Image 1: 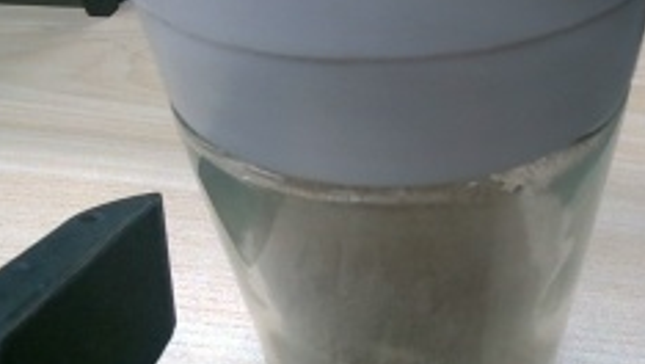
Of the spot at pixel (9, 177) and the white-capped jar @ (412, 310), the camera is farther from the spot at pixel (9, 177).
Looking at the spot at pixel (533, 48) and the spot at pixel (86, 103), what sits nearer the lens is the spot at pixel (533, 48).
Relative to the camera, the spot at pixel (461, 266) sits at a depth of nine centimetres.
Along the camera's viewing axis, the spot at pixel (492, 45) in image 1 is six centimetres out.
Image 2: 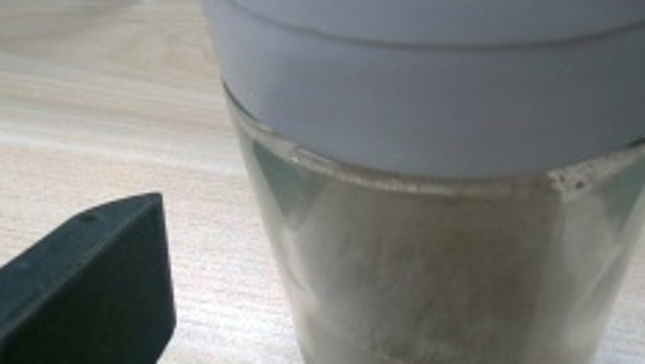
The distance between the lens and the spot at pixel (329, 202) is eight centimetres.
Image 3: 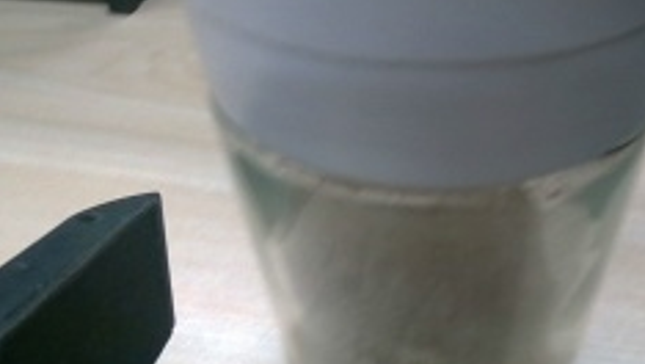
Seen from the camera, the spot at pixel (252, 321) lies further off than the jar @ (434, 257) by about ten centimetres.
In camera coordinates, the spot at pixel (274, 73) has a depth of seven centimetres.
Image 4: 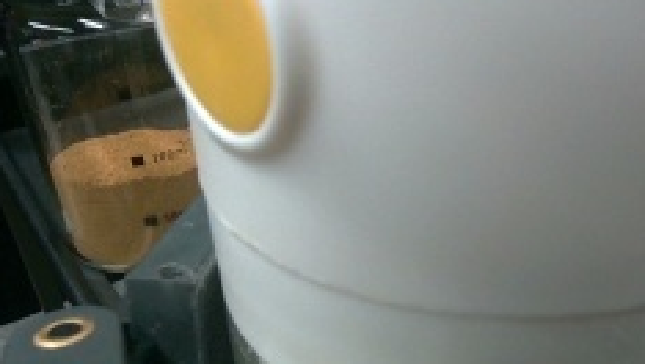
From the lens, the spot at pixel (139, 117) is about eighteen centimetres away.
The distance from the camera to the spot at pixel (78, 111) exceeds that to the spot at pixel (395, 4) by fourteen centimetres.
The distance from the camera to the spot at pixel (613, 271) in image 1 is eighteen centimetres.
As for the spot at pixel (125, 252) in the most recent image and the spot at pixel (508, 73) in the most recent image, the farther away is the spot at pixel (125, 252) in the most recent image.
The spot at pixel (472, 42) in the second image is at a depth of six centimetres.
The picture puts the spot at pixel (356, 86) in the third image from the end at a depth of seven centimetres.
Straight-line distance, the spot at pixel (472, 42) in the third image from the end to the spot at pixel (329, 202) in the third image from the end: three centimetres.
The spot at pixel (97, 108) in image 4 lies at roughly eighteen centimetres from the camera.
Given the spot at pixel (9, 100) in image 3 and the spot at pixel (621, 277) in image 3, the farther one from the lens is the spot at pixel (9, 100) in image 3.
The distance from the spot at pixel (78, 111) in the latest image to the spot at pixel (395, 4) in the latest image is fifteen centimetres.
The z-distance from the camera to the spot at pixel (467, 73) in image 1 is six centimetres.
